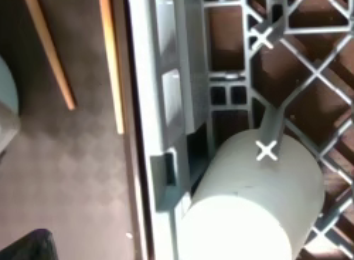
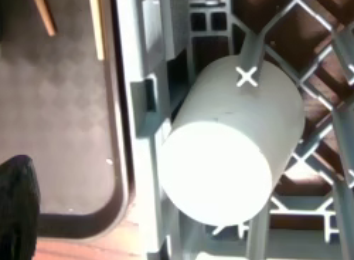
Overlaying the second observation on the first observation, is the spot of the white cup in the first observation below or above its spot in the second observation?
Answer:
below
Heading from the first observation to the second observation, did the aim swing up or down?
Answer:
down
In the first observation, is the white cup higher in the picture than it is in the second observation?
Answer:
no
